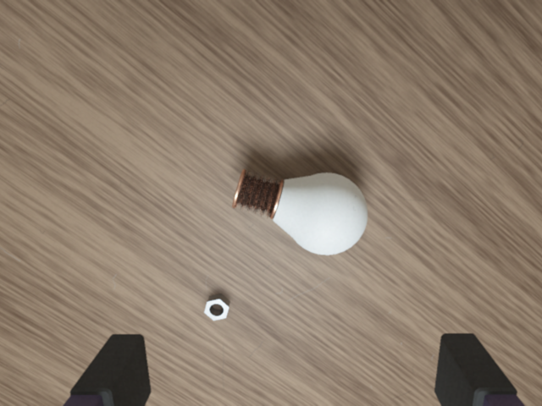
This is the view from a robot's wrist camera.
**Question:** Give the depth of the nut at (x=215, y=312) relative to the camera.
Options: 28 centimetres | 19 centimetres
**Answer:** 28 centimetres

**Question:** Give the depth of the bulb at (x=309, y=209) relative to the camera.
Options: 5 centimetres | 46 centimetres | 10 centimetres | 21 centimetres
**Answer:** 21 centimetres

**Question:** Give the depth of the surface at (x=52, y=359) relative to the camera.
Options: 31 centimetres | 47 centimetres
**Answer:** 31 centimetres

